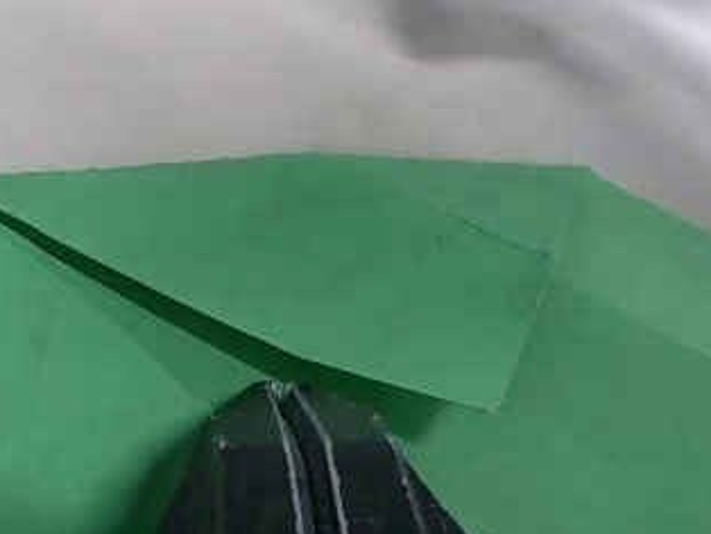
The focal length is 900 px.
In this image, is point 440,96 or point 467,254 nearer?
point 467,254

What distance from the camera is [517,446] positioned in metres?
0.11

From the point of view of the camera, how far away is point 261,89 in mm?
143

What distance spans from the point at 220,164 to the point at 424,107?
0.05 metres

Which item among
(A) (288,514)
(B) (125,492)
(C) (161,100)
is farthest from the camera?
(C) (161,100)

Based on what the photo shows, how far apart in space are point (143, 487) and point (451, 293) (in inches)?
1.85

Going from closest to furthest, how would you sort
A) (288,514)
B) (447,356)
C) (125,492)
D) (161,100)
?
(288,514) < (125,492) < (447,356) < (161,100)

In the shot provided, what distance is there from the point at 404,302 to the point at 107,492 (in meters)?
0.04

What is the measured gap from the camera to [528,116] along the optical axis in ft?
0.53

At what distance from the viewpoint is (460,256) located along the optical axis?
0.394 feet

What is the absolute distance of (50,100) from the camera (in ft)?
0.41

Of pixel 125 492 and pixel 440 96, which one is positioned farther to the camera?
pixel 440 96

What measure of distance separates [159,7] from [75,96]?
0.089 ft

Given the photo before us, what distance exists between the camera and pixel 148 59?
5.45 inches

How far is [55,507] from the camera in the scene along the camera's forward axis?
8.5 centimetres

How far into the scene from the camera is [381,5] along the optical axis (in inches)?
6.60

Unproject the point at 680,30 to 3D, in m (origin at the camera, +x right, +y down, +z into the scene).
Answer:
(0.064, -0.047, 0.196)

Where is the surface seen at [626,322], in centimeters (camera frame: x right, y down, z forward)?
(3.5, 0.8, 12.4)

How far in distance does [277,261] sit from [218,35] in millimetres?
53

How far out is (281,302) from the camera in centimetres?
10.8

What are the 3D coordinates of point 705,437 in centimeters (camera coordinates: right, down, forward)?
(4.3, 2.1, 11.6)

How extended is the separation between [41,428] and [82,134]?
0.05 metres

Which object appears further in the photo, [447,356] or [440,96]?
[440,96]
